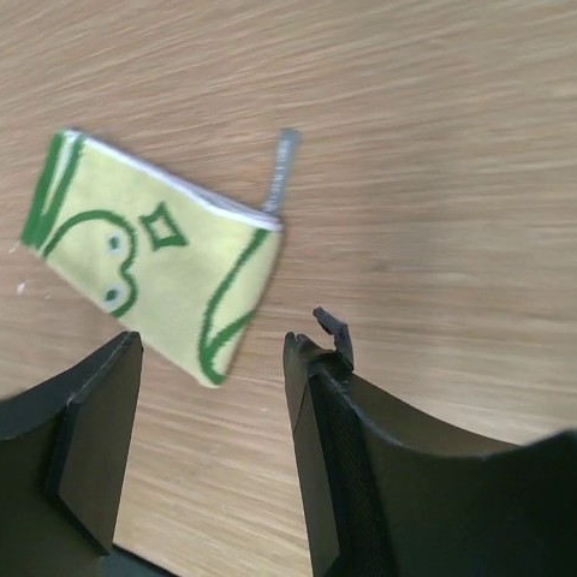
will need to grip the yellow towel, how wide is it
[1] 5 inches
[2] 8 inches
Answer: 1
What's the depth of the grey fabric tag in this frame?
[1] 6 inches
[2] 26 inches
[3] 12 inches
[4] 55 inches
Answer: 3
